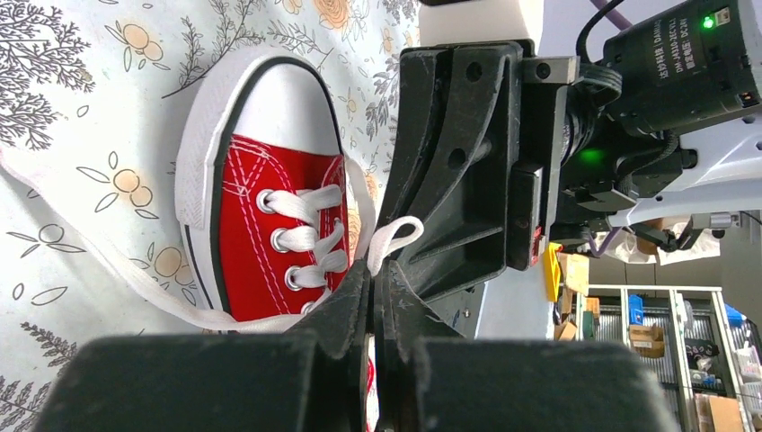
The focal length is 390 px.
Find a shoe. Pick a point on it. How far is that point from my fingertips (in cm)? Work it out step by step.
Where the fingertips would meet: at (377, 268), depth ≈ 14.9 cm
Shoe: at (261, 182), depth ≈ 15.2 cm
Forward = object depth - fingertip depth = 15.2 - 14.9 = 0.3 cm
Right of the fingertips ≈ -4.6 cm
Down from the fingertips ≈ -3.4 cm
Total distance = sqrt(forward^2 + right^2 + down^2) = sqrt(0.3^2 + (-4.6)^2 + (-3.4)^2) = 5.7 cm
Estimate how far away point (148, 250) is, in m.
0.158
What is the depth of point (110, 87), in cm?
15.0
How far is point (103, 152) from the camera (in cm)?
14.6
